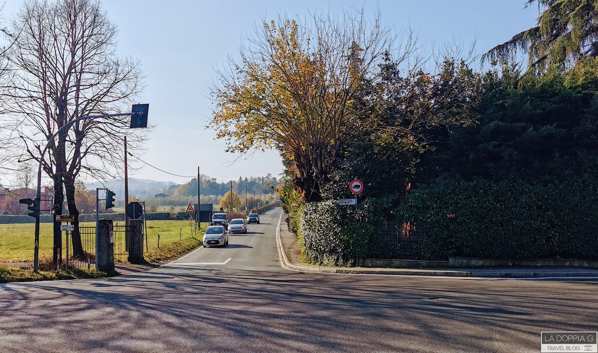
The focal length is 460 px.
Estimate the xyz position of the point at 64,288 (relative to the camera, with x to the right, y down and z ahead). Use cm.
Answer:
(-680, 325, 1339)

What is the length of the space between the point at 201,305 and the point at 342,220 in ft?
31.6

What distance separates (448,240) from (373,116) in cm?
714

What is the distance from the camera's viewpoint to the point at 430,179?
20.8 m

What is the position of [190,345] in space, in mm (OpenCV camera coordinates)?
(-1520, 2361, 6445)

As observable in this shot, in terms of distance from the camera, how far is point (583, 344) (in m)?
6.11

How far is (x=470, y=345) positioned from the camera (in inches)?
243

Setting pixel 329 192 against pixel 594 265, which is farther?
pixel 329 192

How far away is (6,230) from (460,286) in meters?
49.6

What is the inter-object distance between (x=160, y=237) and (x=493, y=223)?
104 ft

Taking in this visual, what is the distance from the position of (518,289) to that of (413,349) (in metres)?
6.06

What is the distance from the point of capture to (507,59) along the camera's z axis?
83.5 feet

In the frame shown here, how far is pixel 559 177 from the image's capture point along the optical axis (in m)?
18.5

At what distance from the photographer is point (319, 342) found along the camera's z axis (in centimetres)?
646

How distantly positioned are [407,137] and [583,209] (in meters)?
7.27

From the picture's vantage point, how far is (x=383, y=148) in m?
20.8

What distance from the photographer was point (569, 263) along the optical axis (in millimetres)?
15844

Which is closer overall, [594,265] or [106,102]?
[594,265]

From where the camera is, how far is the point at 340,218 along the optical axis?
1847cm

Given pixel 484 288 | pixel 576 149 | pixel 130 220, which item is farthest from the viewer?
pixel 130 220

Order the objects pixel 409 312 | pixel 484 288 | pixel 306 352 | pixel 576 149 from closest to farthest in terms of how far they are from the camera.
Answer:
pixel 306 352 < pixel 409 312 < pixel 484 288 < pixel 576 149

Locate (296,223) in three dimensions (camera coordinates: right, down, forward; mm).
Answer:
(-192, 3463, 33938)
